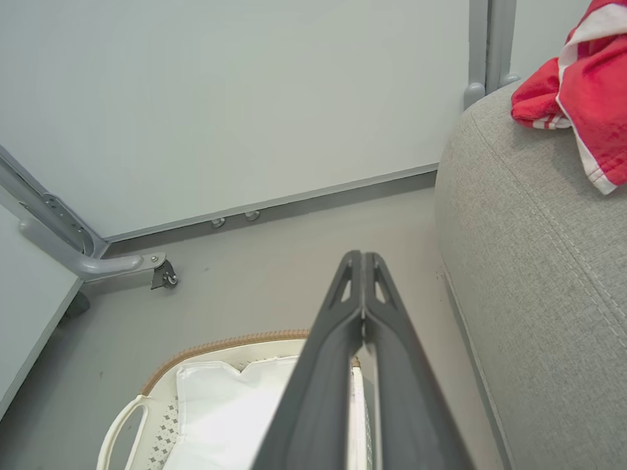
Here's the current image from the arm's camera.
(1) Do you think the spot at (95, 269) or the spot at (443, 59) is closer to the camera? Use a full sentence.
Solution: Looking at the spot at (95, 269) and the spot at (443, 59), the camera sits closer to the spot at (443, 59).
(2) Tell me the depth offset from the spot at (488, 409) to the spot at (4, 306). In inches, please. Use a full sentence.
Solution: Subtracting the depth of the spot at (488, 409) from that of the spot at (4, 306) gives 8.9 in.
(3) From where the camera stands, is the spot at (237, 411) or the spot at (279, 316) closer? Use a full sentence.
Solution: Comparing how far the spot at (237, 411) and the spot at (279, 316) are from the camera, the nearer is the spot at (237, 411).
(4) At what distance from the camera does the spot at (237, 140) appear in inches? Use a full sentence.
Solution: The distance between the lens and the spot at (237, 140) is 26.4 in.
(5) In the actual world, the spot at (237, 411) is how far from the spot at (279, 316) in inches? Use a full sentence.
Solution: As the crow flies, the spot at (237, 411) to the spot at (279, 316) is 7.6 in.
(6) Please estimate how far the spot at (4, 306) lies from the spot at (95, 269). In inches, please. Use a full sentence.
Solution: The straight-line distance between the spot at (4, 306) and the spot at (95, 269) is 6.5 in.
(7) Using depth, how far is the spot at (488, 409) from the spot at (237, 140) in inches? Use a full sentence.
Solution: Measured in 3D, the distance from the spot at (488, 409) to the spot at (237, 140) is 25.0 in.
